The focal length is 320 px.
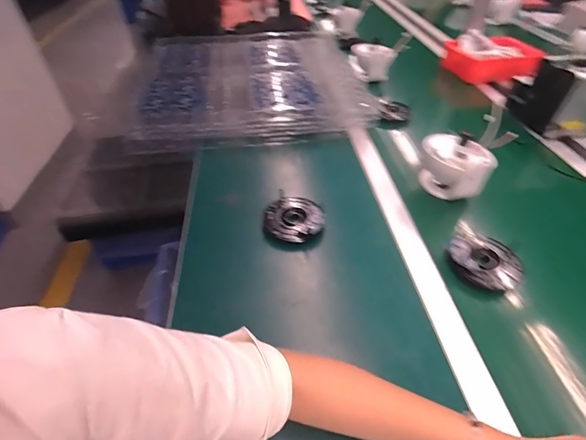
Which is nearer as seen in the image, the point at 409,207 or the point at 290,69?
the point at 409,207

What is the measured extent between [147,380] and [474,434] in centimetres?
26.2

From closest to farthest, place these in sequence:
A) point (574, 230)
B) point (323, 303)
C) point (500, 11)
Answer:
1. point (323, 303)
2. point (574, 230)
3. point (500, 11)

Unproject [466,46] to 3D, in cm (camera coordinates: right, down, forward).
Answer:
(57.3, -57.2, 106.5)

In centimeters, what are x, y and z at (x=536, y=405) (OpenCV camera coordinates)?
(29.9, 22.7, 39.6)

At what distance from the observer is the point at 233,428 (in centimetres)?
21.9

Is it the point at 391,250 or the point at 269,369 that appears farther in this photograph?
the point at 391,250

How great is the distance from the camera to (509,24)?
5.120 feet

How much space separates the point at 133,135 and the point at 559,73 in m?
0.948

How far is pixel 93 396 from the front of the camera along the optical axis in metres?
0.152

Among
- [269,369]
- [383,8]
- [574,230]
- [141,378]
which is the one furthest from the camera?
[383,8]

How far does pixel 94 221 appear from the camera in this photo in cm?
107.9

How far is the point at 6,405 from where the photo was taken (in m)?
0.125

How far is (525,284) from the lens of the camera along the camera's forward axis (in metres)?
0.935

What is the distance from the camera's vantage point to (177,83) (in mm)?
828

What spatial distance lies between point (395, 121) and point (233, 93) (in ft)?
1.440

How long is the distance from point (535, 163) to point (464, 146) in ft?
1.291

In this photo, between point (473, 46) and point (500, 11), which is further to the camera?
point (500, 11)

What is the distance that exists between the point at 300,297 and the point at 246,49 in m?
0.953

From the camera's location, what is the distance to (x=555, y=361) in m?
0.408

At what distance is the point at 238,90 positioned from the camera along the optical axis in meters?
0.867

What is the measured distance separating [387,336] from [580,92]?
71.0cm

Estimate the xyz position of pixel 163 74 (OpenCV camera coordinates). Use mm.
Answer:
(-349, -390, 868)
